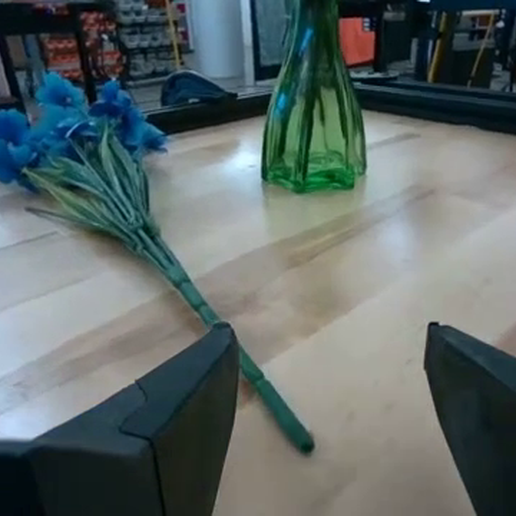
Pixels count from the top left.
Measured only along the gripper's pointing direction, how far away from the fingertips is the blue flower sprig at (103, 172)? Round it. 14 centimetres.
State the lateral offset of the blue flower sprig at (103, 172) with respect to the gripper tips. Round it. 11 centimetres left.
